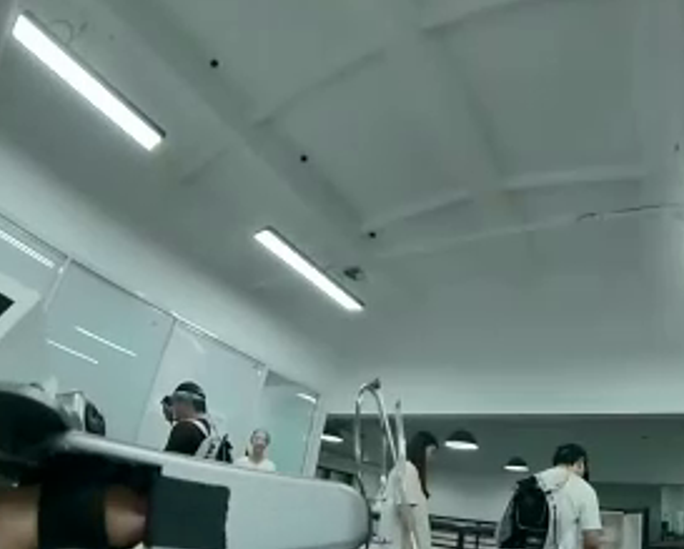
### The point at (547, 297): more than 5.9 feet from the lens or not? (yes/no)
Yes.

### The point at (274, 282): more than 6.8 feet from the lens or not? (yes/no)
Yes.

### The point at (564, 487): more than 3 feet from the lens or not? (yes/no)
Yes.

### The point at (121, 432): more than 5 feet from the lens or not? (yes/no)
Yes.

